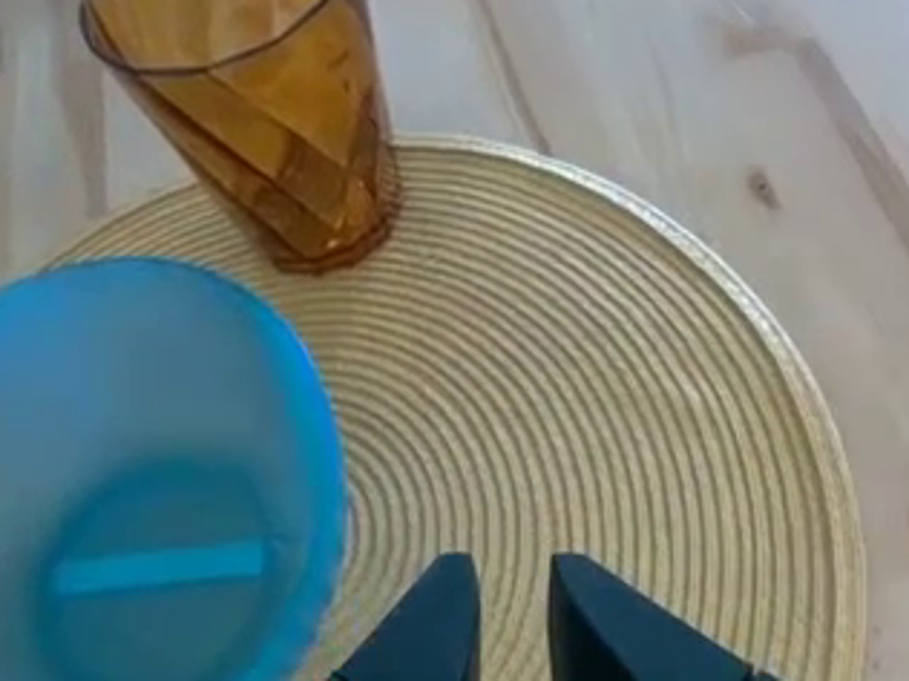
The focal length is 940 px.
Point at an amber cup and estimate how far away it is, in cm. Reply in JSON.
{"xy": [225, 15], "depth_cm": 32.9}
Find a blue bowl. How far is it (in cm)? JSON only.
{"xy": [64, 547], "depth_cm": 33.0}
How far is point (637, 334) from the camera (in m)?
0.325
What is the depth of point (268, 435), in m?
0.315
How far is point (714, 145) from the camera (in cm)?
35.9
